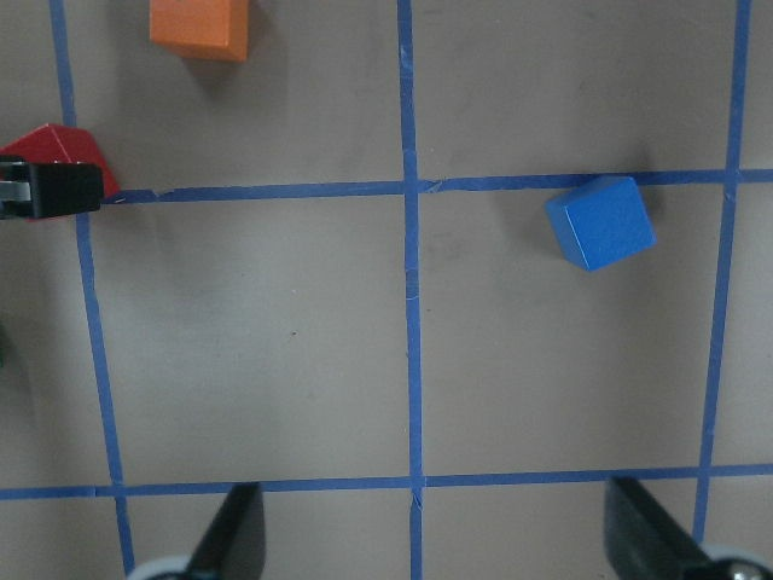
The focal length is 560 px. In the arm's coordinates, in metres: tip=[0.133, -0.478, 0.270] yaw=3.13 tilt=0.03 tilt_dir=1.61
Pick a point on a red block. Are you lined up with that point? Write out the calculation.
Red block: pixel (50, 144)
Going straight down, the gripper lands at: (404, 314)
Offset right in the image ≈ -0.228 m
Offset up in the image ≈ 0.126 m
Image right, in the arm's axes = (cos(yaw), sin(yaw)) = (cos(3.13), sin(3.13)) = (-1.000, 0.012)
Image up, in the arm's axes = (-sin(yaw), cos(yaw)) = (-0.012, -1.000)
Move = offset right × image right + offset up × image up = -0.228 × (-1.000, 0.012) + 0.126 × (-0.012, -1.000) = (0.226, -0.129) m
Goal = tip + move = (0.133, -0.478) + (0.226, -0.129) = (0.359, -0.607) m
Distance to move = √(0.226² + (-0.129)²) = 0.260 m
Lined up (within 0.02 m)? 0.260 ≥ 0.02, so no
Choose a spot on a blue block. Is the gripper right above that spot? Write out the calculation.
Blue block: pixel (599, 220)
Going straight down, the gripper lands at: (404, 314)
Offset right in the image ≈ 0.127 m
Offset up in the image ≈ 0.070 m
Image right, in the arm's axes = (cos(yaw), sin(yaw)) = (cos(3.13), sin(3.13)) = (-1.000, 0.012)
Image up, in the arm's axes = (-sin(yaw), cos(yaw)) = (-0.012, -1.000)
Move = offset right × image right + offset up × image up = 0.127 × (-1.000, 0.012) + 0.070 × (-0.012, -1.000) = (-0.128, -0.068) m
Goal = tip + move = (0.133, -0.478) + (-0.128, -0.068) = (0.005, -0.546) m
Distance to move = √((-0.128)² + (-0.068)²) = 0.145 m
Lined up (within 0.02 m)? 0.145 ≥ 0.02, so no
